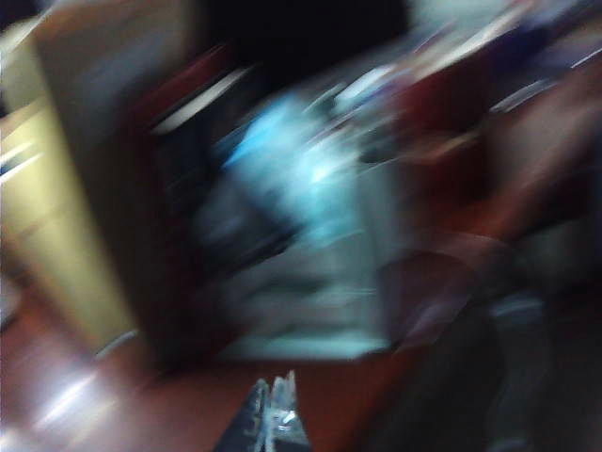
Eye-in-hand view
Prompt: How far is point x=555, y=78 from me, looking through this camera (meters)?
Response: 0.887 m

Prompt: what depth is point x=555, y=72 at
Measure in meters.
Response: 0.902 m

Prompt: Quick one: depth of point x=340, y=381 (meters)?
Response: 0.387 m

Prompt: How do point x=230, y=167 and point x=320, y=350 compare, which is closer to the camera?
Response: point x=230, y=167

Prompt: How far is point x=327, y=399 from where the picture was taken (meters)?
Response: 0.374 m

Prompt: distance from camera to point x=182, y=263 (meters)?
Response: 0.423 m

